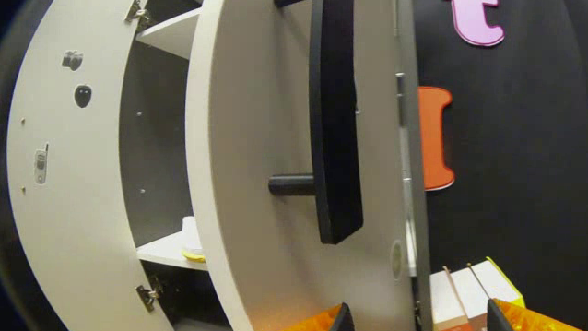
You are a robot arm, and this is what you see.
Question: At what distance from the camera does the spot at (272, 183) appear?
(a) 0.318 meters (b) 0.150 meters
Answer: (b) 0.150 meters

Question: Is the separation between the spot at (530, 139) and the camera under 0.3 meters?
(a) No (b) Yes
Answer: (a) No

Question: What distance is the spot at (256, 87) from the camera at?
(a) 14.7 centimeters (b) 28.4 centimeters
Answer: (a) 14.7 centimeters

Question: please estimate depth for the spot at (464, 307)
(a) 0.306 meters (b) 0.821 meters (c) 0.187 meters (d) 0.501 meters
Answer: (a) 0.306 meters

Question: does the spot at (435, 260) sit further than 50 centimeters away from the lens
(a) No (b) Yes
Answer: (b) Yes

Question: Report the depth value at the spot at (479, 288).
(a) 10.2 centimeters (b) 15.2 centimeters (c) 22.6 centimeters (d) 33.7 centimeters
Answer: (d) 33.7 centimeters

